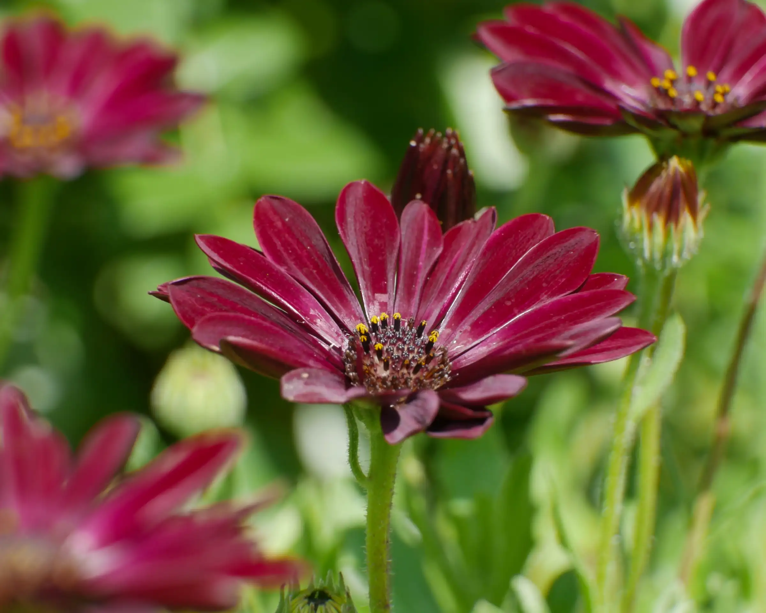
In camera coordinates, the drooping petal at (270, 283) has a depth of 17 cm.
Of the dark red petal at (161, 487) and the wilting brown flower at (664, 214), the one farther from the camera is the wilting brown flower.
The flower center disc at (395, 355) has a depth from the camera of 19 cm.
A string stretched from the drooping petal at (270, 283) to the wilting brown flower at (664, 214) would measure 5 cm.
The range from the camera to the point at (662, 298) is 18 cm.
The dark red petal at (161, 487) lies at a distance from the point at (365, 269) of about 5 cm.
